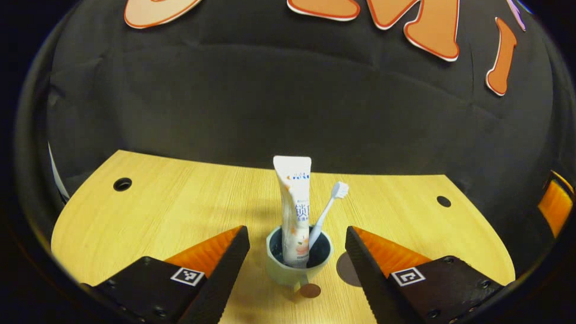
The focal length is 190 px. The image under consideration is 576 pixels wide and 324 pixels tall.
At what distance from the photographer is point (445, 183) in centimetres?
46.6

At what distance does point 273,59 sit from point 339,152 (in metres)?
0.273

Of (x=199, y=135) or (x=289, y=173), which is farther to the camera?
(x=199, y=135)

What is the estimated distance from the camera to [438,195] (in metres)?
0.412

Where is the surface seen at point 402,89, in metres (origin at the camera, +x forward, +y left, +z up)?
(0.308, -0.234, 0.164)

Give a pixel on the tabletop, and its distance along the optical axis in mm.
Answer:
(181, 208), 319 mm

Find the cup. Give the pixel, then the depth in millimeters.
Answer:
(297,265), 190 millimeters

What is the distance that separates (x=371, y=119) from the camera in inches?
14.31

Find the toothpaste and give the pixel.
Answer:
(294, 202)

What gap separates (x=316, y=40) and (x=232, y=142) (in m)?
0.295

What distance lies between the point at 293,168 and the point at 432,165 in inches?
20.61

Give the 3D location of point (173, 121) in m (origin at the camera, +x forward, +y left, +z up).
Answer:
(0.372, 0.264, 0.099)

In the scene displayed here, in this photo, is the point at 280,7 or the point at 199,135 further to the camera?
the point at 199,135

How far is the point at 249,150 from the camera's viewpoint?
430mm

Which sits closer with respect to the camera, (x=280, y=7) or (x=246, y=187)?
(x=280, y=7)

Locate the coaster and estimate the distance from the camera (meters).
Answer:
(346, 269), 0.246 meters

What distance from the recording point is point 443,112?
1.131 ft

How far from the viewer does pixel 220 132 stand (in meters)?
0.394

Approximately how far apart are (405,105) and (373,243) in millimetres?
354

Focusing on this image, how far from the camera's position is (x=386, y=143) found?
16.13 inches

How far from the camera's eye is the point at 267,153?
0.435 meters
